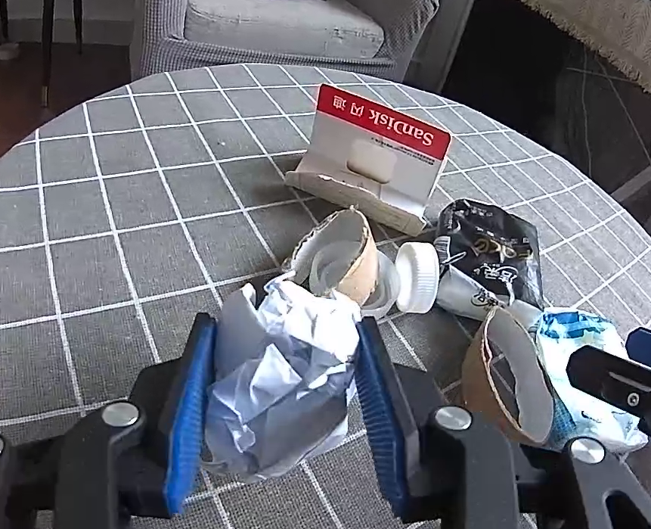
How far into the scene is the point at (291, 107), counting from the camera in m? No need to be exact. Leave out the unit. 0.31
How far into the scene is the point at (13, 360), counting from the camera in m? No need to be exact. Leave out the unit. 0.14
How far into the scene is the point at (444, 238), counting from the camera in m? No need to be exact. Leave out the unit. 0.22
